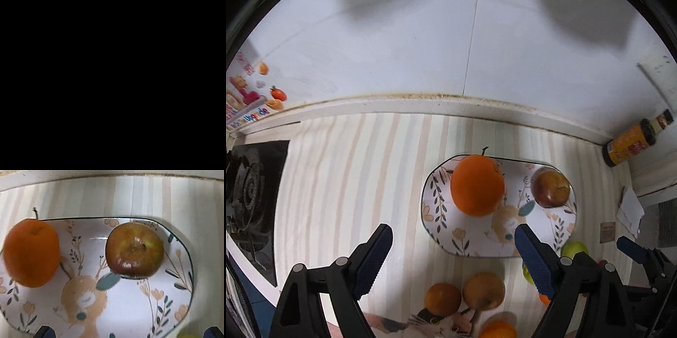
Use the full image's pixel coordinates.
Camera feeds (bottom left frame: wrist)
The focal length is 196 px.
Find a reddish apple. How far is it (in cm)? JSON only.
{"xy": [134, 250], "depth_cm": 19.3}
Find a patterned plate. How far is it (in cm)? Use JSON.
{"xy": [162, 312], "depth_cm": 22.8}
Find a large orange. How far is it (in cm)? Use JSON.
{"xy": [32, 252], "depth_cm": 19.6}
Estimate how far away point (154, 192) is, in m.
0.272
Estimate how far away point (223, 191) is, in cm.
26.3
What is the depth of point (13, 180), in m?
0.283
